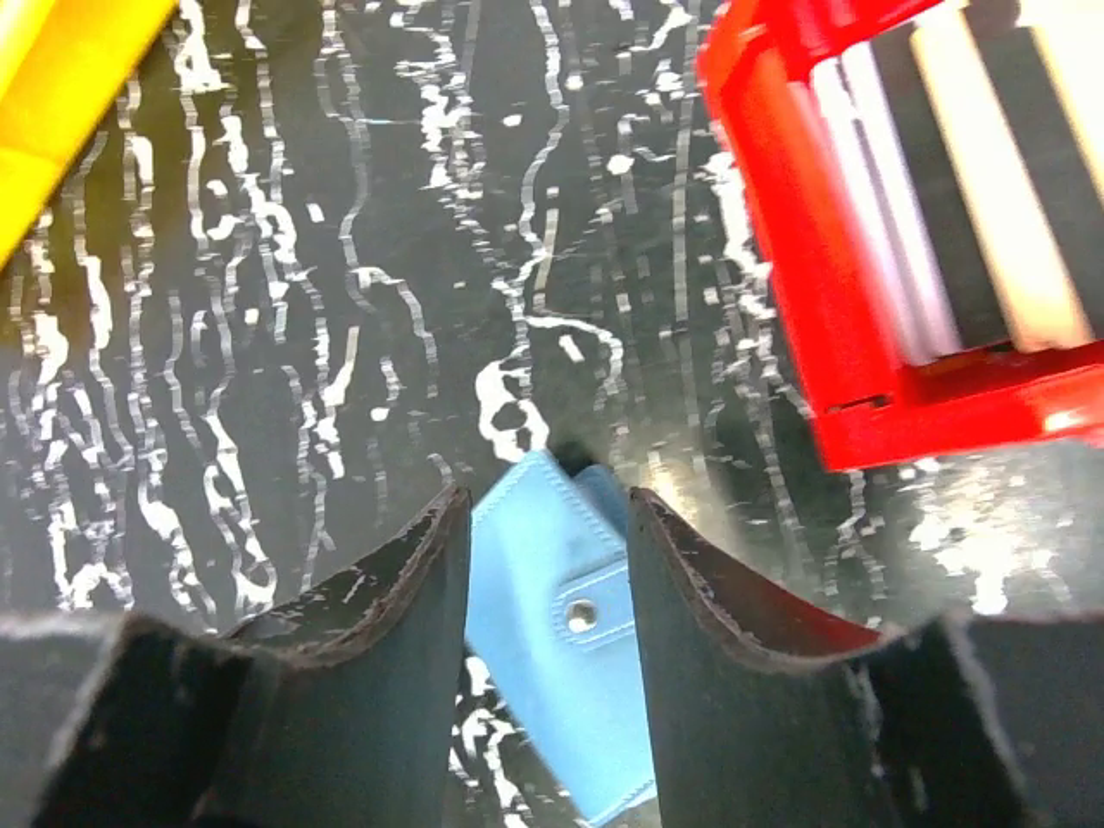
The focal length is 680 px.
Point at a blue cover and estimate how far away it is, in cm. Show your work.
Pixel: (545, 526)
Endpoints: (535, 452), (568, 790)
Size in pixels = √((568 - 535)² + (790 - 452)²) = 340 px
Real size ≈ 11.3 cm
Depth = focal length × real size / size in pixels = 680 × 11.3 / 340 = 22.6 cm
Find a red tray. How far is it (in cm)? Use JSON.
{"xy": [884, 409], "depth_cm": 15.2}
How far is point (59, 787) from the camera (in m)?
0.03
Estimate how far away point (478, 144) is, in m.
0.26
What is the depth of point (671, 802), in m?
0.10
